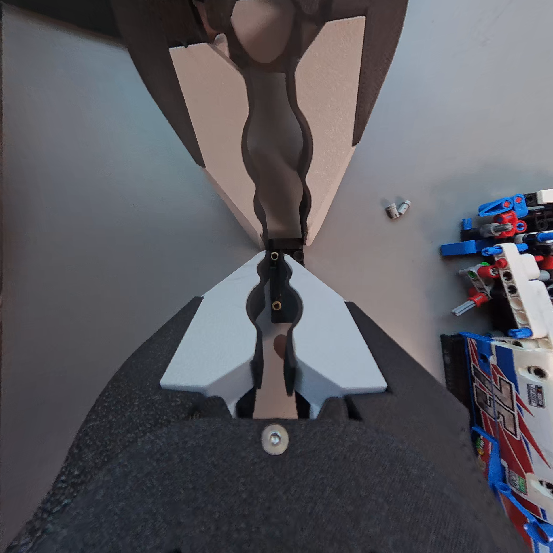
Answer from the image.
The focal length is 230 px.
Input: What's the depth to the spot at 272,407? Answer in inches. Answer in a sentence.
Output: The spot at 272,407 sits 6.4 inches from the camera.
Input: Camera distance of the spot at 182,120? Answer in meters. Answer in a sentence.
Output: The depth of the spot at 182,120 is 0.095 meters.
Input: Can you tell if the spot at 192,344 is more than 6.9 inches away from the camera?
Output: no
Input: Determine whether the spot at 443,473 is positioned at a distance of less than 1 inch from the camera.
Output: no
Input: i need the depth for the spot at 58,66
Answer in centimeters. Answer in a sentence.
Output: Relative to the camera, the spot at 58,66 sits at a depth of 15.0 centimeters.
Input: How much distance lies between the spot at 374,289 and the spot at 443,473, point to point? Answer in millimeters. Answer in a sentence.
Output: As the crow flies, the spot at 374,289 to the spot at 443,473 is 126 millimeters.
